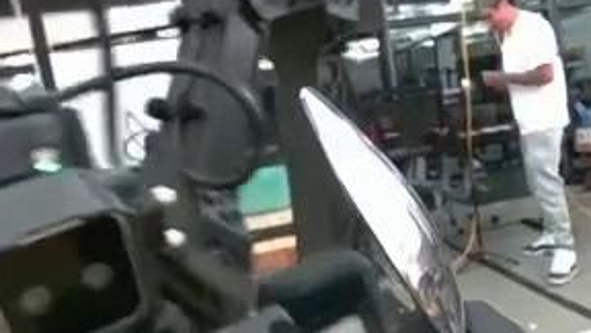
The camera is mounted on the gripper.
Operator: what depth is the spot at pixel [169, 89] at
A. 9.2 in
B. 15.1 in
Robot: B
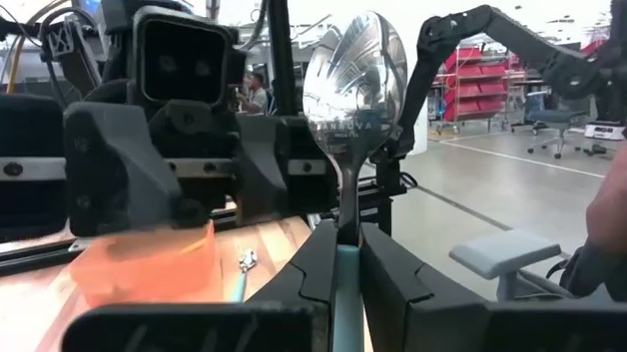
Operator: what depth is the blue-handled spoon at pixel [355, 107] at
A. 3.4 in
B. 5.8 in
Robot: A
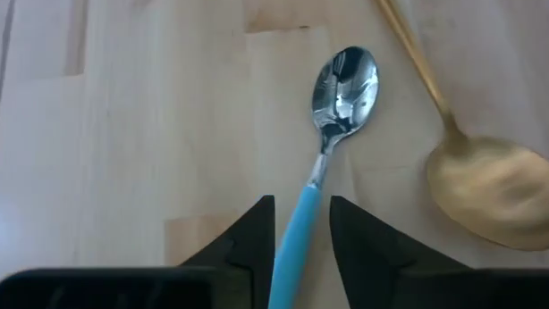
Operator: what depth is the pale wooden counter at pixel [123, 128] at
A. 14.4 in
B. 5.7 in
C. 9.0 in
D. 3.5 in
Robot: B
